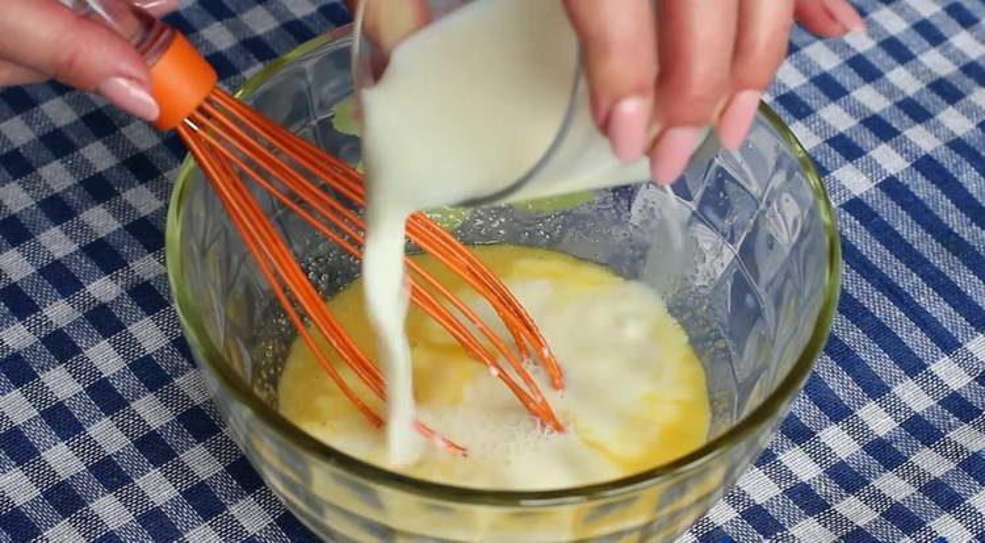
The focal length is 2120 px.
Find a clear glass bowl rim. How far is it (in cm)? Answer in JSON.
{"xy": [459, 492], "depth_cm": 55.4}
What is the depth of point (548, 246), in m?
0.74
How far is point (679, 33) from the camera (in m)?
0.53
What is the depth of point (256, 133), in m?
0.65
